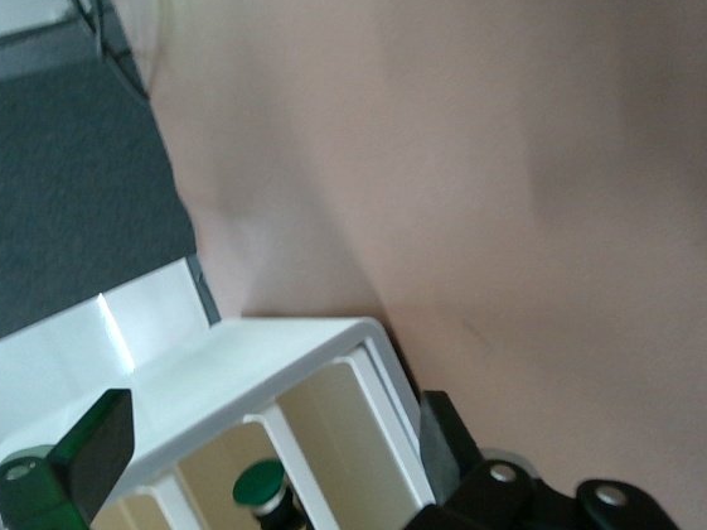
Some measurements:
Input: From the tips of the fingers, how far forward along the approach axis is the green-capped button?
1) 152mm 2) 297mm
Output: 1)
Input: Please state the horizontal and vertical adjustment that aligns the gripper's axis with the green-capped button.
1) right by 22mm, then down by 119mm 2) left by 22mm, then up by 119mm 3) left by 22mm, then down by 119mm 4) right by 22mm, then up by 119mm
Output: 3)
